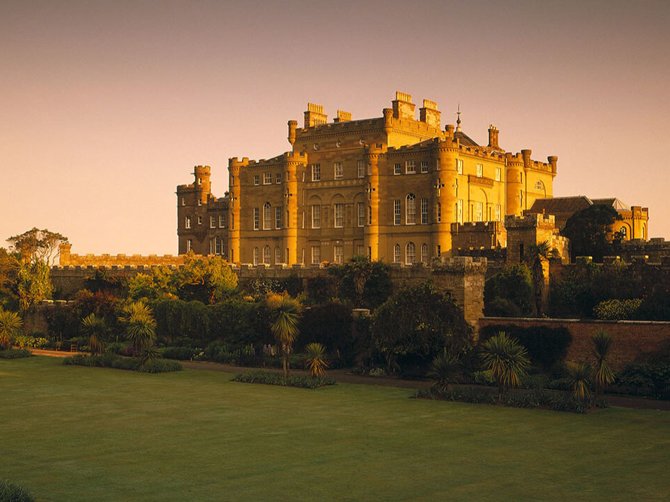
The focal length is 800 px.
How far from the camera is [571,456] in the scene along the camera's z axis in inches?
863

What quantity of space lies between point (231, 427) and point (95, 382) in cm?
1359

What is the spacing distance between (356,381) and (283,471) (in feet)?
57.1

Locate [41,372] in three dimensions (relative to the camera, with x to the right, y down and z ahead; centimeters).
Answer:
(-1496, 620, 4097)

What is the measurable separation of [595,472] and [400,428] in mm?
7469

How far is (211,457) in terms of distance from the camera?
862 inches

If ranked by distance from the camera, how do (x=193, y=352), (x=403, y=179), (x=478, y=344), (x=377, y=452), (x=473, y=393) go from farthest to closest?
(x=403, y=179)
(x=193, y=352)
(x=478, y=344)
(x=473, y=393)
(x=377, y=452)

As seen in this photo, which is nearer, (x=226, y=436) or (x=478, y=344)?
(x=226, y=436)

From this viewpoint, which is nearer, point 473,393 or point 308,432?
point 308,432

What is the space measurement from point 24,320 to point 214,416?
129 feet

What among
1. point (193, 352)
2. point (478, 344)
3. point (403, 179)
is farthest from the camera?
point (403, 179)

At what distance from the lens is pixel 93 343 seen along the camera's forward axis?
4568cm

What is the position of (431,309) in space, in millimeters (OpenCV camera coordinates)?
(4680, 2831, 38783)

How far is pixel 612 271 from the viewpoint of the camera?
4474cm

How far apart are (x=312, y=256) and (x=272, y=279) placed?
19470mm

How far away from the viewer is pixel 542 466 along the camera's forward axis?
2082 centimetres

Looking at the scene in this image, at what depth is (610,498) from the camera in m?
18.0

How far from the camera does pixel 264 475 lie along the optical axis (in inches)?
785

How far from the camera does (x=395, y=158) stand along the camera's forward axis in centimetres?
7234

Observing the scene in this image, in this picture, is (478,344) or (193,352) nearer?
(478,344)

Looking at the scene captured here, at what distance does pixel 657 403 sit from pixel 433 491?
15.4m

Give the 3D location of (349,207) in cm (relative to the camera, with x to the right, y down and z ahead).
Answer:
(133, -416, 7624)

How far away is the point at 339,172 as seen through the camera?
254ft
